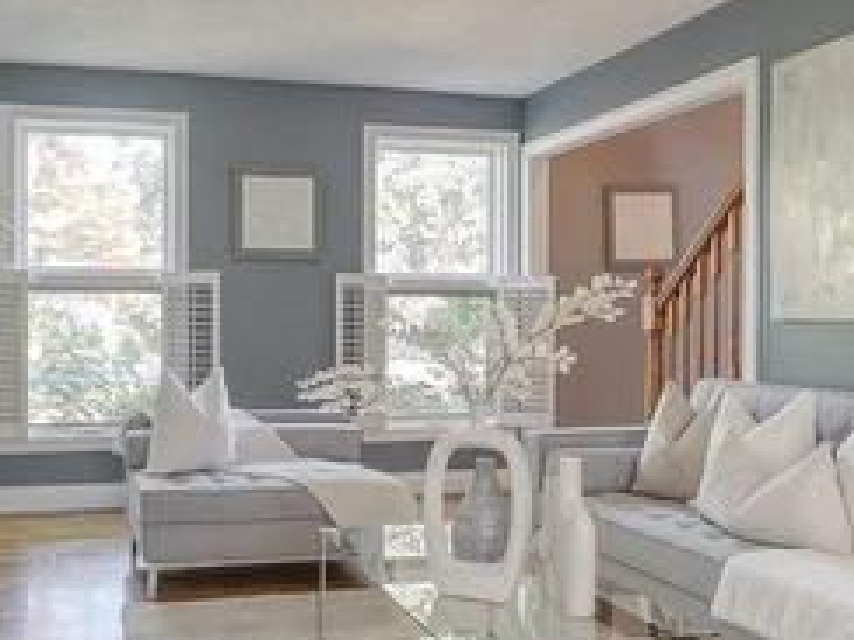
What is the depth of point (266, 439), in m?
4.973
